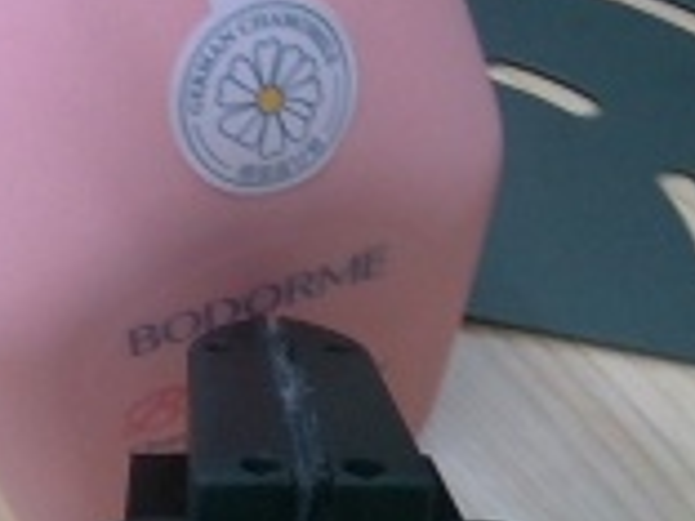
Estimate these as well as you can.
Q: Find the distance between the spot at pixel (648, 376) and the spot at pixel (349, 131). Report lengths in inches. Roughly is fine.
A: Roughly 4 inches.
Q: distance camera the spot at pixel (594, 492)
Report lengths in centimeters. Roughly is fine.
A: Depth: 16 centimeters.
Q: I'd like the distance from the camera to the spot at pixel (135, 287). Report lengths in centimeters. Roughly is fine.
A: Its depth is about 9 centimeters.
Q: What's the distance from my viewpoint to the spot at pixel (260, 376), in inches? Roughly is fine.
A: The camera is 4 inches from the spot at pixel (260, 376).
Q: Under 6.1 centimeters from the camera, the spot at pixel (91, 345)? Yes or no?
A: no
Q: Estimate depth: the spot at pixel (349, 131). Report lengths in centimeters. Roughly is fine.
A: It's 10 centimeters away.
